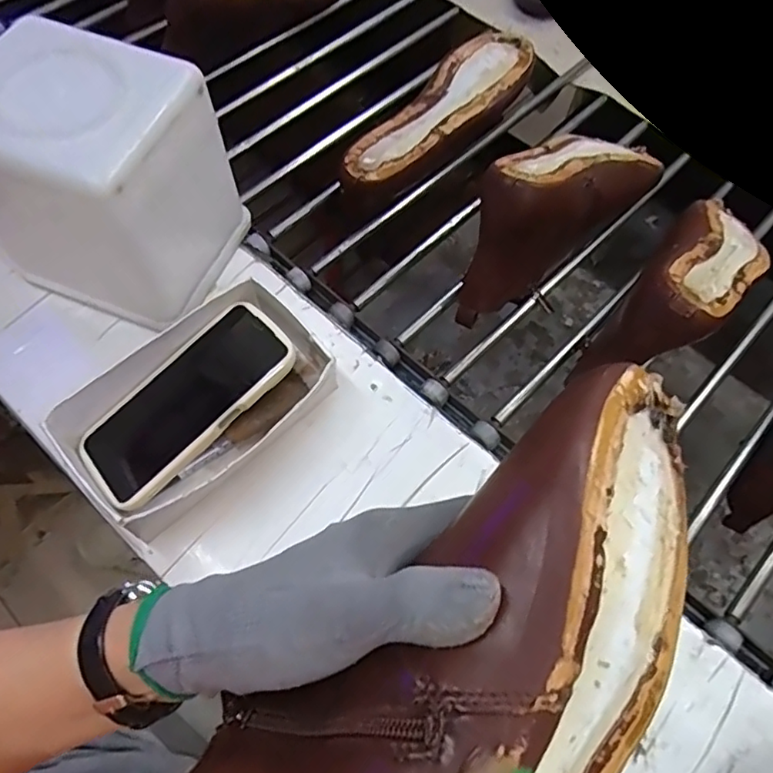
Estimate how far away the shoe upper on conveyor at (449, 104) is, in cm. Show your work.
Edge pixels: (360, 192), (523, 39)
Real span ≈ 23.6 cm
Apparent span = √((523 - 360)² + (192 - 39)²) = 224 px
Focal length ≈ 580 px
Depth = focal length × real span / apparent span = 580 × 23.6 / 224 = 61.1 cm
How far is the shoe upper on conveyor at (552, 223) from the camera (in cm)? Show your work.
Edge pixels: (456, 321), (652, 156)
Real span ≈ 24.3 cm
Apparent span = √((652 - 456)² + (321 - 156)²) = 256 px
Depth = focal length × real span / apparent span = 580 × 24.3 / 256 = 55.1 cm
